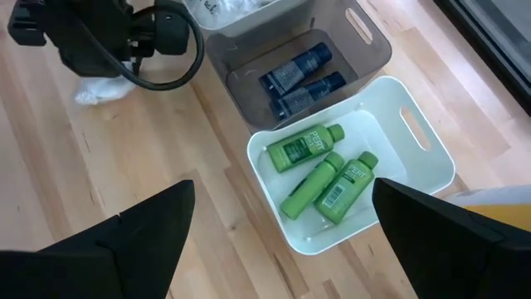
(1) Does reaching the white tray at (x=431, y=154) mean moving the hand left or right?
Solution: right
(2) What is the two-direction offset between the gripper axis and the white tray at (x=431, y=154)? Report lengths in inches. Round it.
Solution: 7 in to the right, 2 in down
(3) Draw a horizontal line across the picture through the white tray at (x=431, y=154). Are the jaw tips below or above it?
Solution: below
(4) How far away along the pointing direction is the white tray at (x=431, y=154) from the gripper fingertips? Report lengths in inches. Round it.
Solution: 7 in
